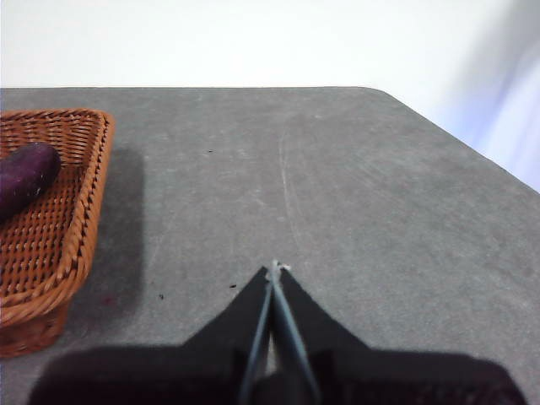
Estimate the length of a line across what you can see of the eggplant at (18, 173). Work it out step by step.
Real size ≈ 4.4 cm
Endpoints: (6, 157), (37, 197)
Apparent size = sqrt((37 - 6)^2 + (197 - 157)^2) = 51 px
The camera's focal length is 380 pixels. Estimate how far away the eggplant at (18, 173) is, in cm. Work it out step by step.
Distance = focal length * real size / apparent size = 380 * 4.4 / 51 = 32.8 cm
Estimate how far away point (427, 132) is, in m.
0.61
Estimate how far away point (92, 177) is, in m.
0.30
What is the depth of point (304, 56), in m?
0.72
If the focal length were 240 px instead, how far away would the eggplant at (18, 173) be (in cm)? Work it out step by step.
Distance = focal length * real size / apparent size = 240 * 4.4 / 51 = 20.7 cm
